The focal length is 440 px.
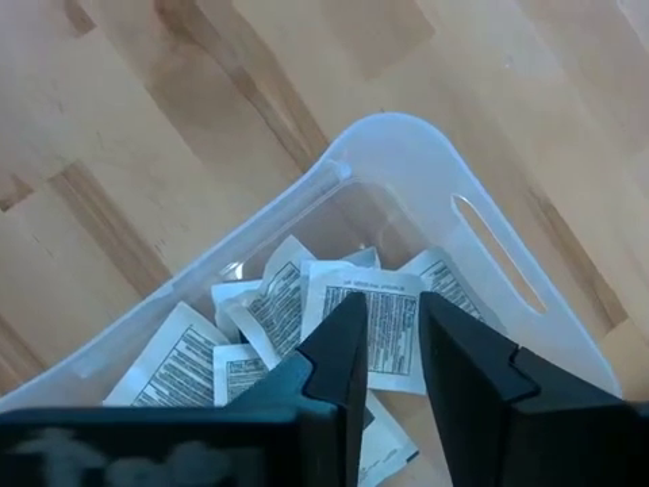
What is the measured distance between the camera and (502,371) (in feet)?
0.216

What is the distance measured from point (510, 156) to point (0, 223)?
0.817 feet

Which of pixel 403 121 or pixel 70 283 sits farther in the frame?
pixel 70 283

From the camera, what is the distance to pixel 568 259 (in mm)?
220

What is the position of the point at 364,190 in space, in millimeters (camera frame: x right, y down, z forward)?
(20, -26, 218)

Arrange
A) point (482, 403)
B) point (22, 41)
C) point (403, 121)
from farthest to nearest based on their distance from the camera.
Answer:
1. point (22, 41)
2. point (403, 121)
3. point (482, 403)

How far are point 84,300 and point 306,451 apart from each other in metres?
0.217

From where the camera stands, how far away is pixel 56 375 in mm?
222

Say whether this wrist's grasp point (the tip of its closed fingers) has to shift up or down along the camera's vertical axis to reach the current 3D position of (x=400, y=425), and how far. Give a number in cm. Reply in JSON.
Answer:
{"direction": "down", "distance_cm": 7.4}

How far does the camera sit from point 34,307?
8.69 inches

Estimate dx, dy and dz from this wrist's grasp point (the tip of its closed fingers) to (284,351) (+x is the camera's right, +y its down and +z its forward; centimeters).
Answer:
(-3.7, 3.0, 9.0)

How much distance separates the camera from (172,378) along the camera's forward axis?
200 millimetres

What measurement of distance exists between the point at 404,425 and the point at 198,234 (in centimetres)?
14.0

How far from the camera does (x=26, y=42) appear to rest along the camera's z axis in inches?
8.43

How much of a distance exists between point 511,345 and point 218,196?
171mm

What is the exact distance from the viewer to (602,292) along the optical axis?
222 mm

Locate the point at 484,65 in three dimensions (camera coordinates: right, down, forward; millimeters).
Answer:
(81, -90, 215)

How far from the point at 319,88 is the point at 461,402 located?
0.576 feet

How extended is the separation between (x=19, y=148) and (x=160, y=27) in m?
0.087

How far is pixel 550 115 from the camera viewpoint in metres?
0.216

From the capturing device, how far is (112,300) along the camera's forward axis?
0.724 feet

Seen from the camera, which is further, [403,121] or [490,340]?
[403,121]

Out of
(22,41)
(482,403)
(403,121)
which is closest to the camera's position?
(482,403)

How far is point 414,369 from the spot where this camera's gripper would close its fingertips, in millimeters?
92

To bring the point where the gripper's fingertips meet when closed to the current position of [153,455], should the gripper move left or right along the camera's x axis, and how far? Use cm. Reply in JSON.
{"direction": "left", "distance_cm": 3.3}

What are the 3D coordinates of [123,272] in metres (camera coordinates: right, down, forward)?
(-0.096, 0.014, 0.220)

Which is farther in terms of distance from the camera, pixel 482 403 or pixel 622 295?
pixel 622 295
